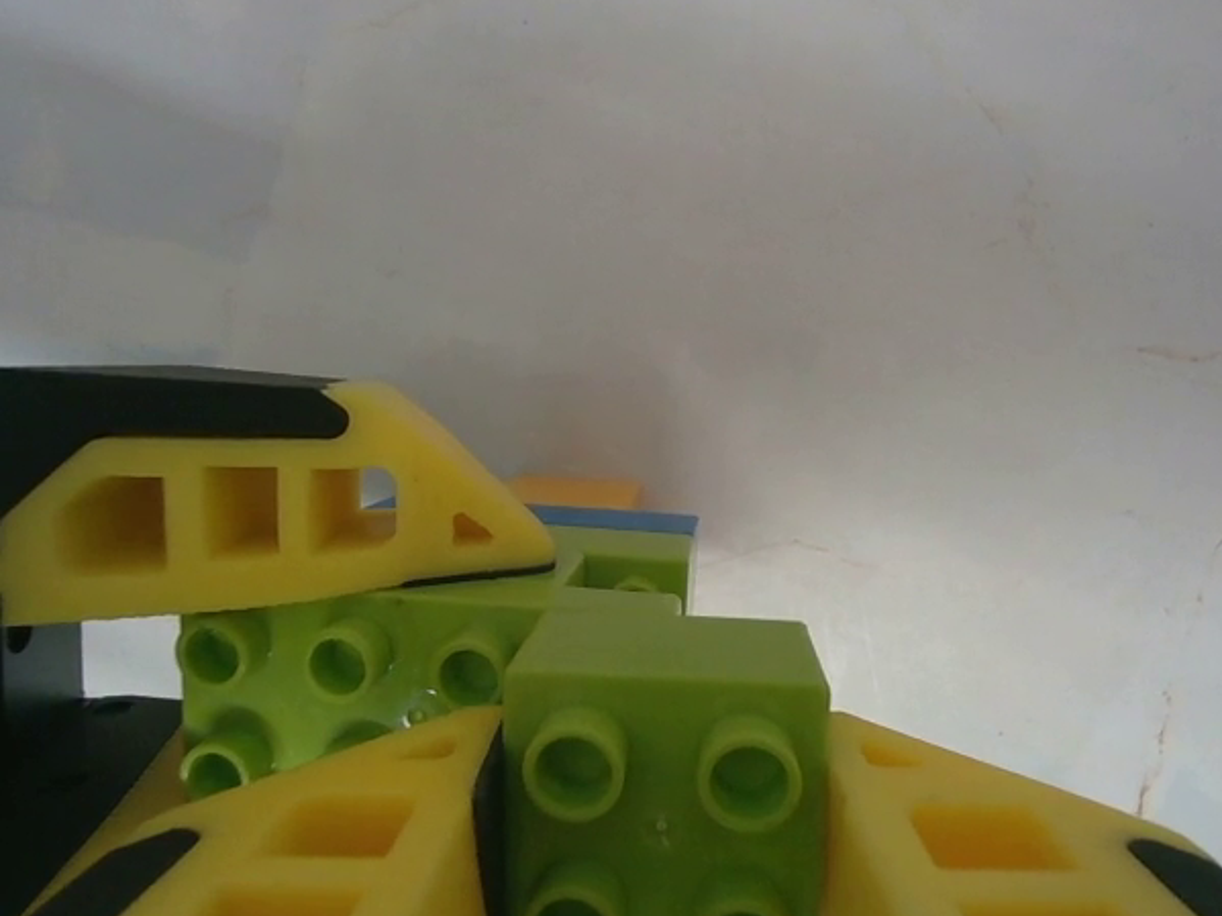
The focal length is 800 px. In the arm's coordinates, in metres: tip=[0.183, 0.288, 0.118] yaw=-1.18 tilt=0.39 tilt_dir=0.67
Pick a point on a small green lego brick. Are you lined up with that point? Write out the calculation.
Small green lego brick: at (664, 735)
Going straight down, the gripper lands at: (660, 747)
Error right in the picture ≈ 0.003 m
Error up in the picture ≈ 0.010 m
Picture right, in the arm's axes = (cos(yaw), sin(yaw)) = (cos(-1.18), sin(-1.18)) = (0.381, -0.925)
Picture up, in the arm's axes = (-sin(yaw), cos(yaw)) = (0.925, 0.381)
Move = error right × picture right + error up × picture up = 0.003 × (0.381, -0.925) + 0.010 × (0.925, 0.381) = (0.010, 0.001) m
Target = tip + move = (0.183, 0.288) + (0.010, 0.001) = (0.193, 0.289) m
Length of the move = √(0.010² + 0.001²) = 0.010 m
Lined up (within 0.02 m)? 0.010 < 0.02, so yes
